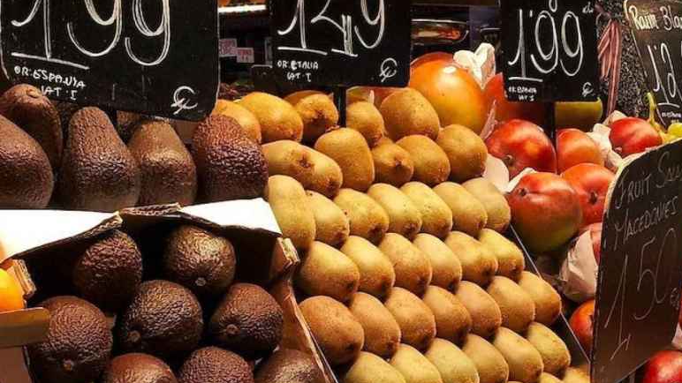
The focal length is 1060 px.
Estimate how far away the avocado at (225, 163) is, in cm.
172.8
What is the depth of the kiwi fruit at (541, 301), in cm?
235.4
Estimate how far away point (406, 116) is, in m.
2.369
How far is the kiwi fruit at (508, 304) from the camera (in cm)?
224.8
